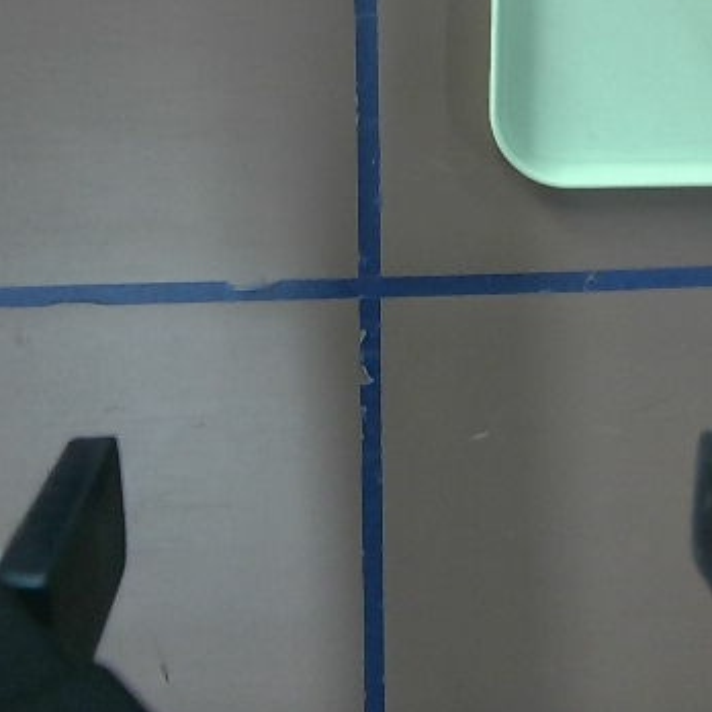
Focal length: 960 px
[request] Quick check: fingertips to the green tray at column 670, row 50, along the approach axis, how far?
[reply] Still 278 millimetres.
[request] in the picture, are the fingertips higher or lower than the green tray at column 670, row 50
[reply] The fingertips are lower in the picture.
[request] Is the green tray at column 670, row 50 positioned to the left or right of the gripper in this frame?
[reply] That's right.
